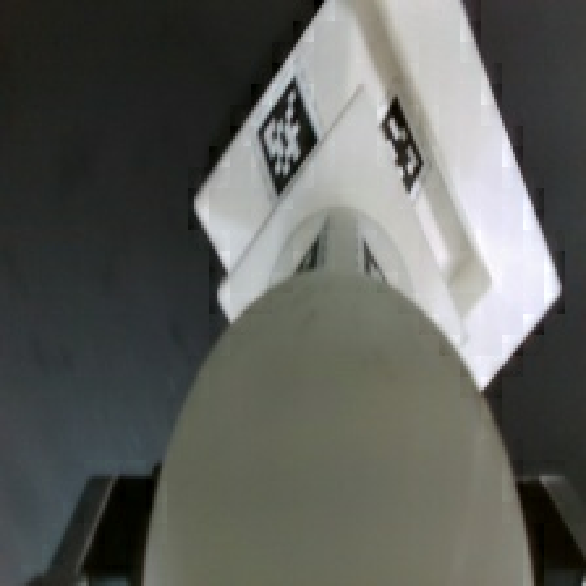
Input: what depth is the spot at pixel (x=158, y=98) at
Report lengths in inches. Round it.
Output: The depth is 7 inches.
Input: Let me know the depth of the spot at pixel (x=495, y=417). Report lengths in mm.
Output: Looks like 207 millimetres.
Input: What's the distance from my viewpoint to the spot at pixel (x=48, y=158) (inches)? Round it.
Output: I'd say 7 inches.
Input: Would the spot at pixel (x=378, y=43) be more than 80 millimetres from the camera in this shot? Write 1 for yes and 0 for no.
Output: 1
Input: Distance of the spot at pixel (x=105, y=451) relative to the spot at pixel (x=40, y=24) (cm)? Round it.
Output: Around 12 centimetres, point to point.
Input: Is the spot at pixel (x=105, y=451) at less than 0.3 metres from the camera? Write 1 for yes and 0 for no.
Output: 1
